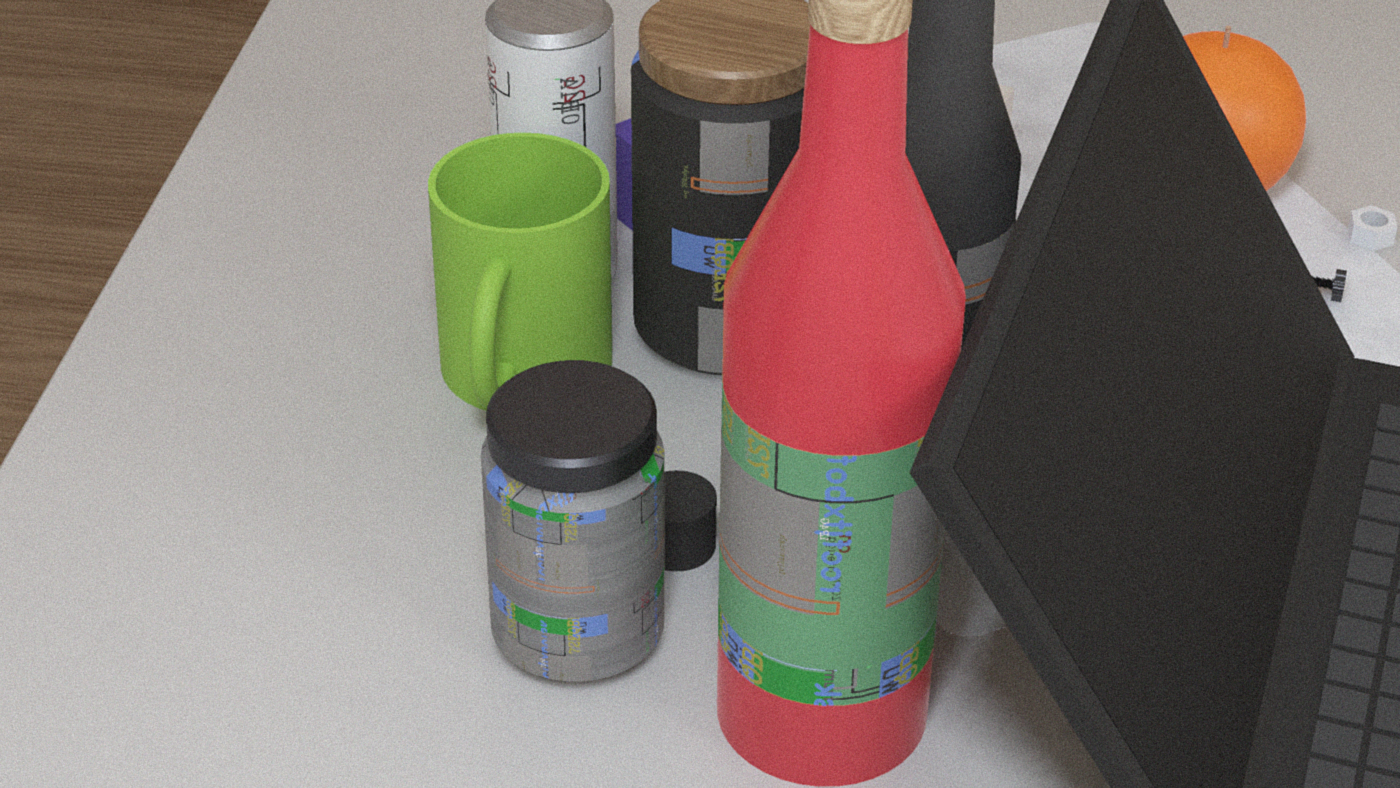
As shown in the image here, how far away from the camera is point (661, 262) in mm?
1028

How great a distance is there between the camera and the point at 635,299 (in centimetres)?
106.4

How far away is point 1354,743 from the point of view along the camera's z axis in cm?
87.6

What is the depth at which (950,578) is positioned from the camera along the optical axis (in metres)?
0.960

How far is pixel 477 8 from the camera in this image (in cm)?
130.0

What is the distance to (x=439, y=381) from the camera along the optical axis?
1.054 metres

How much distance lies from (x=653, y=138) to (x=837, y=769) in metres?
0.271

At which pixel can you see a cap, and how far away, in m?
[689,520], 0.947 m

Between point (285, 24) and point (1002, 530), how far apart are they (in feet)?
2.132

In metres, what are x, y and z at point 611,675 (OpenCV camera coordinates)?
(-0.032, 0.102, 0.909)

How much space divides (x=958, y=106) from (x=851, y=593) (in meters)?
0.195

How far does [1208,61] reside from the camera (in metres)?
1.119

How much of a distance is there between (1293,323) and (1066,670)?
28.9 centimetres

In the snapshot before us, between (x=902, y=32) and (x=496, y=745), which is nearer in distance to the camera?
(x=902, y=32)

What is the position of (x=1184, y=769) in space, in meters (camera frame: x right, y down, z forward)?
(0.158, 0.122, 0.816)

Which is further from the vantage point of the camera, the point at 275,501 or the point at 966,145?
the point at 275,501

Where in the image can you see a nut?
(1372, 228)

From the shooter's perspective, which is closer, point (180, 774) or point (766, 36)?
point (180, 774)

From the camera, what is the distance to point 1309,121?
4.003 ft
